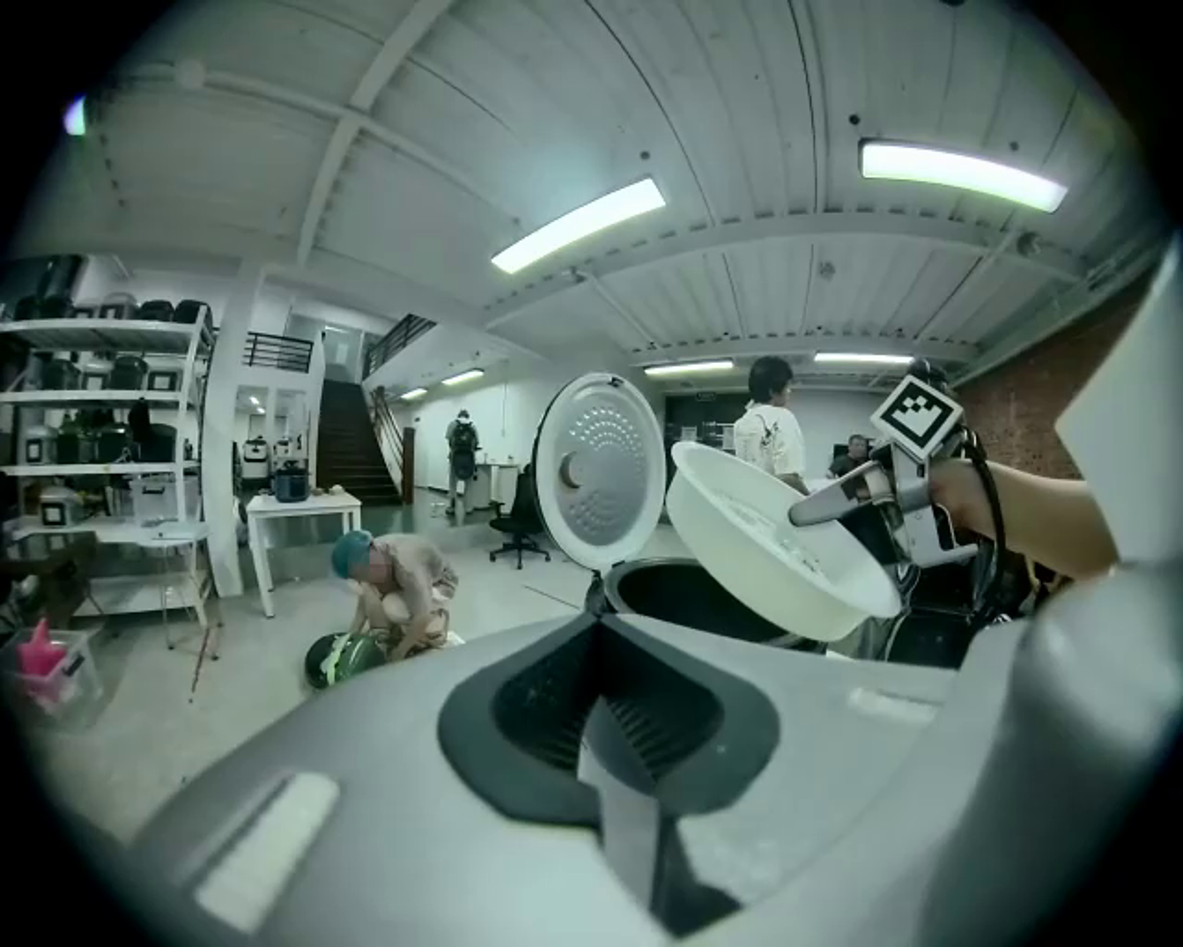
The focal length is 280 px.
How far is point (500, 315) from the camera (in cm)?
276.8
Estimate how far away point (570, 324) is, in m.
3.257
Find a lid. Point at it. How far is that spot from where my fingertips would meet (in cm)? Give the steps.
Where the fingertips would meet: pixel (613, 606), depth: about 11.0 cm
Lid: pixel (597, 442), depth: about 36.7 cm
Ahead = object depth - fingertip depth = 36.7 - 11.0 = 25.7 cm
Right of the fingertips: about -0.2 cm
Down from the fingertips: about -9.9 cm
Distance = sqrt(ahead^2 + right^2 + down^2) = sqrt(25.7^2 + (-0.2)^2 + (-9.9)^2) = 27.5 cm
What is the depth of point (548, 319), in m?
3.108
